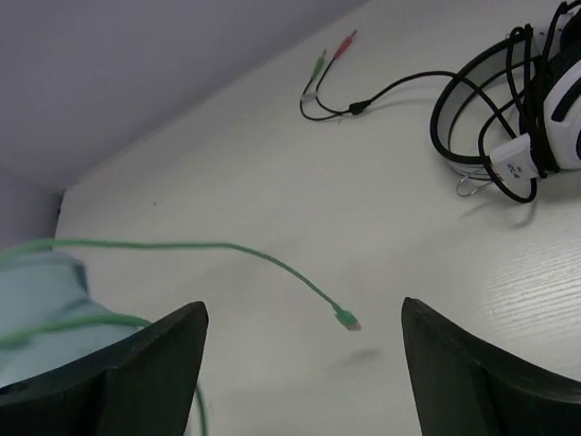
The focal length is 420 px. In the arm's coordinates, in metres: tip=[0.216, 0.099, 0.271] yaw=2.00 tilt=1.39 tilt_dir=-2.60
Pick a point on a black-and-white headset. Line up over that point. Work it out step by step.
Black-and-white headset: at (570, 106)
Going straight down, the gripper lands at: (476, 403)
Offset right in the picture ≈ 0.122 m
Offset up in the picture ≈ 0.185 m
Picture right, in the arm's axes = (cos(yaw), sin(yaw)) = (cos(2.00), sin(2.00)) = (-0.416, 0.909)
Picture up, in the arm's axes = (-sin(yaw), cos(yaw)) = (-0.909, -0.416)
Move = offset right × picture right + offset up × picture up = 0.122 × (-0.416, 0.909) + 0.185 × (-0.909, -0.416) = (-0.219, 0.034) m
Goal = tip + move = (0.216, 0.099) + (-0.219, 0.034) = (-0.003, 0.133) m
Length of the move = √((-0.219)² + 0.034²) = 0.222 m
Lined up to begin with (within 0.02 m)? 0.222 ≥ 0.02, so no
